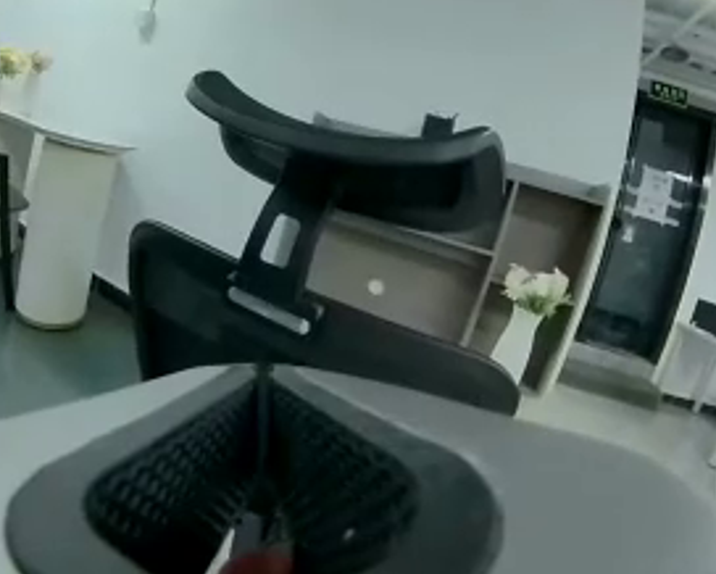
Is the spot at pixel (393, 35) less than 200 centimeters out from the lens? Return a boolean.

True

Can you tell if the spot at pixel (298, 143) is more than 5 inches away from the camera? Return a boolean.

True

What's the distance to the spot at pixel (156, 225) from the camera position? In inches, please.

18.2

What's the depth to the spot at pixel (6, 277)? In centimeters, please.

114.3

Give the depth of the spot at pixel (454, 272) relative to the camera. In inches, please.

49.4

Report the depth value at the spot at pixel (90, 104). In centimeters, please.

148.7

